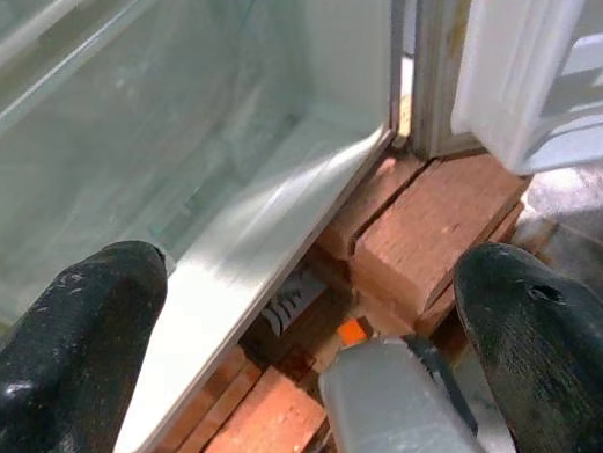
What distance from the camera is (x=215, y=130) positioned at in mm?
412

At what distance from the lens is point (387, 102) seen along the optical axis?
45.9 cm

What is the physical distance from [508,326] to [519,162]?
342mm

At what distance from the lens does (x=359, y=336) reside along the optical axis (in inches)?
23.18

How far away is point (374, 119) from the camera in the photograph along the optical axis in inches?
18.77

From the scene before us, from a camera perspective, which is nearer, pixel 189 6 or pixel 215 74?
pixel 189 6

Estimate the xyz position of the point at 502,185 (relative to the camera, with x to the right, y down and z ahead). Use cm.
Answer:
(20.5, -4.1, 49.2)

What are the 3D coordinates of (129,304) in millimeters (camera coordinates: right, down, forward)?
(-29, 13, 78)

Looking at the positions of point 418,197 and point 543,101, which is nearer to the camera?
point 543,101

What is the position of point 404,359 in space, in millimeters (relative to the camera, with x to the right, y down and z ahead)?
(59, 77, 272)

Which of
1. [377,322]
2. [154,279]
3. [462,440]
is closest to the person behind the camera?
[154,279]

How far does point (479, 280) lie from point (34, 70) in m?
0.251

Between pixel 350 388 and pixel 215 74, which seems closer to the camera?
pixel 350 388

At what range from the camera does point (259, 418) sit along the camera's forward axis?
50.8 cm

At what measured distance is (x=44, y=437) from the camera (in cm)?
5.7

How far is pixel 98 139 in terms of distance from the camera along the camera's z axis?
0.312m

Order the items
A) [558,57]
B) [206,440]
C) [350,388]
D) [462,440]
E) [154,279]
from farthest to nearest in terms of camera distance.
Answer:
[206,440], [558,57], [350,388], [462,440], [154,279]

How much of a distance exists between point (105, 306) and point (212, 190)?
37.8cm

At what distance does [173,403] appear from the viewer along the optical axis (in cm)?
36.4

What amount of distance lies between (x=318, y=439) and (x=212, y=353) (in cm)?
19.8

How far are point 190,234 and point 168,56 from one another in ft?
0.543

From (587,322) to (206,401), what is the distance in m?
0.431

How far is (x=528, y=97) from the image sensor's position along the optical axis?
33.6 centimetres
